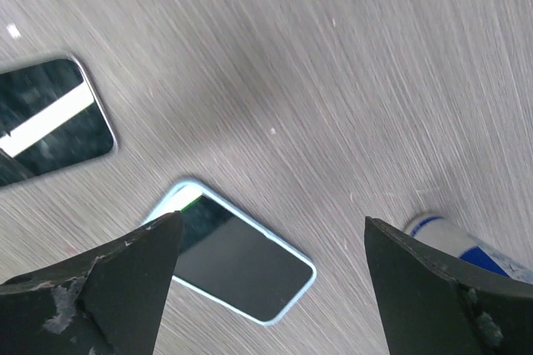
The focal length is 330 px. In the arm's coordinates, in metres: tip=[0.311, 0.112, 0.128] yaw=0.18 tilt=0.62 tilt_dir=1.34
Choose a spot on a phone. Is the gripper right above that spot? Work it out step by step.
Phone: pixel (241, 266)
Spot straight below the gripper: (232, 158)
Error right in the picture ≈ 0.002 m
Error up in the picture ≈ -0.092 m
Picture right, in the arm's axes = (cos(yaw), sin(yaw)) = (cos(0.18), sin(0.18)) = (0.984, 0.179)
Picture up, in the arm's axes = (-sin(yaw), cos(yaw)) = (-0.179, 0.984)
Move = error right * picture right + error up * picture up = 0.002 * (0.984, 0.179) + (-0.092) * (-0.179, 0.984) = (0.018, -0.090) m
Goal = tip + move = (0.311, 0.112) + (0.018, -0.090) = (0.329, 0.022) m
Length of the move = sqrt(0.018^2 + (-0.090)^2) = 0.092 m
Lined up (within 0.02 m)? 0.092 >= 0.02, so no
